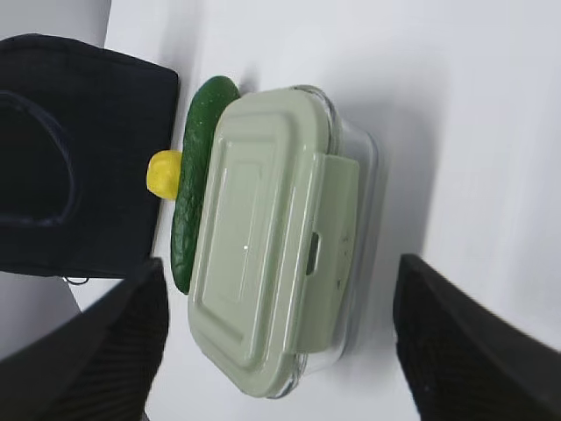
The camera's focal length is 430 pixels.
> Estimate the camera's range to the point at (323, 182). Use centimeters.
18.8 cm
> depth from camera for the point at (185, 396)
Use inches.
14.8 in
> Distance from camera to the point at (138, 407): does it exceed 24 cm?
no
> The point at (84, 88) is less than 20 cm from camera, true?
no
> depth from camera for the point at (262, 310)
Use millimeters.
193 mm
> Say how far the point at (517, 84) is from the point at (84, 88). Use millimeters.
373 mm
